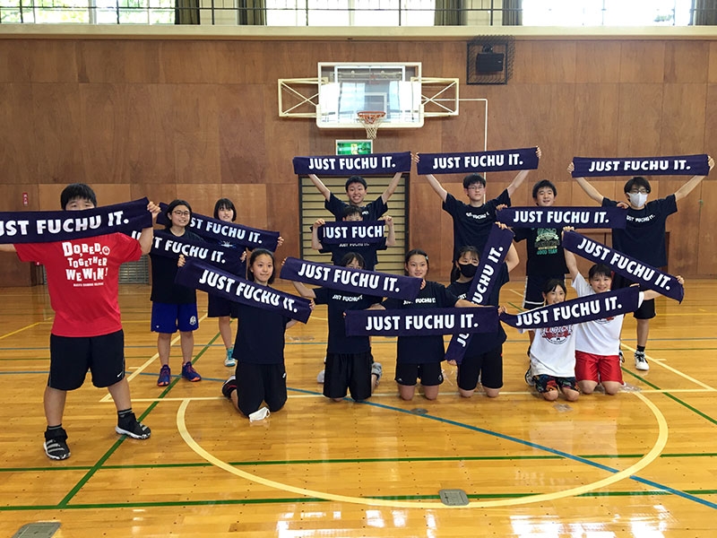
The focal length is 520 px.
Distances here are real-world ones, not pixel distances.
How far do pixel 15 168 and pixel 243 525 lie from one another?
14.2m

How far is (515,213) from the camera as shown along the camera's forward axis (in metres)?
6.55

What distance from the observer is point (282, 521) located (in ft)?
11.8

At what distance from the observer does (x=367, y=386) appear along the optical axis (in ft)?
19.1

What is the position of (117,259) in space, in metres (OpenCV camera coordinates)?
(-2.10, -0.08, 4.54)

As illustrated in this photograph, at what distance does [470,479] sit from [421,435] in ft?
2.88

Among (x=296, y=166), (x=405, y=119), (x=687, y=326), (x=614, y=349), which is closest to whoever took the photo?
(x=614, y=349)

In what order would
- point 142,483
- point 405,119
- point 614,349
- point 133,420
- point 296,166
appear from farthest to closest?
point 405,119, point 296,166, point 614,349, point 133,420, point 142,483

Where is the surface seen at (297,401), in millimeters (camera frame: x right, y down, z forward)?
(-700, 1508, 5926)

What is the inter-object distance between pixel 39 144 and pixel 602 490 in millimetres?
15305

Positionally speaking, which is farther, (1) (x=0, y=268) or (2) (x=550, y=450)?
(1) (x=0, y=268)

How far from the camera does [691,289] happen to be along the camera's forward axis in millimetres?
13453

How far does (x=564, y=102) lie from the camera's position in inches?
565

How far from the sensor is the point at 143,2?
48.0ft

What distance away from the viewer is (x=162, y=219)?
6.68 m

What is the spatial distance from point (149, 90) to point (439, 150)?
316 inches

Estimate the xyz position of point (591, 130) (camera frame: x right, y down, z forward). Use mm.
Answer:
(6483, -3845, 14422)

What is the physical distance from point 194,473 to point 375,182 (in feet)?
37.9

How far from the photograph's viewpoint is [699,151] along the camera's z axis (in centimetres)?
1451

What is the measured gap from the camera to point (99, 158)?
46.1 feet

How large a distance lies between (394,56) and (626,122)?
22.0ft

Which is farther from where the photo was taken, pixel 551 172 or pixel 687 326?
pixel 551 172

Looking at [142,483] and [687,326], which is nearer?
[142,483]
